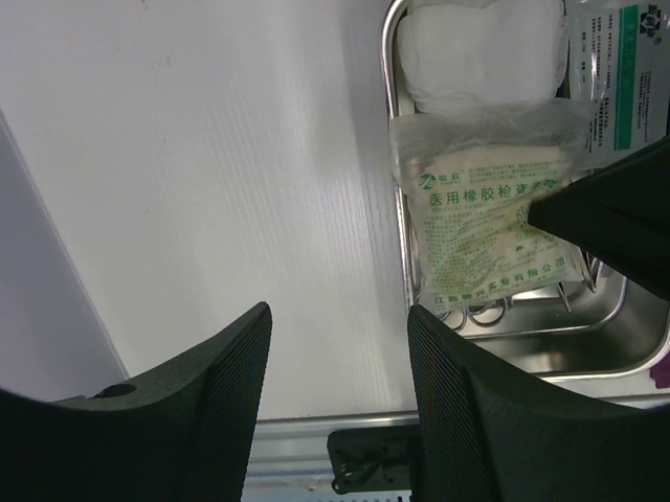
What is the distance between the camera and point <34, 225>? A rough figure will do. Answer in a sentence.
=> That's 291 millimeters.
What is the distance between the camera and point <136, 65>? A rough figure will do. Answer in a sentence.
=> That's 241 millimeters.
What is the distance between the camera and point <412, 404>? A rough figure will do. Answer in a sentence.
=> That's 337 millimeters.
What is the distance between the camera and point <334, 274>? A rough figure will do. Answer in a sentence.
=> That's 291 millimeters.
